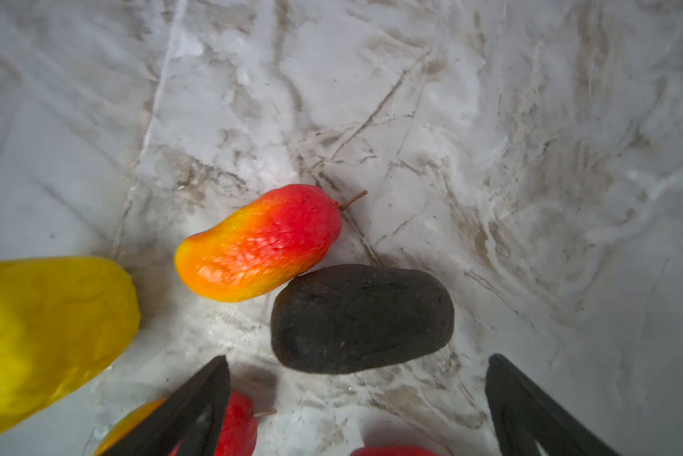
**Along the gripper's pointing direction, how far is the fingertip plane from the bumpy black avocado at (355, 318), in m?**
The bumpy black avocado at (355, 318): 0.029 metres.

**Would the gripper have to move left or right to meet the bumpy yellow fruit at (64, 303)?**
The answer is left.

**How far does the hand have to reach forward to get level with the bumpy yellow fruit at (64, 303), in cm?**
Approximately 2.4 centimetres.

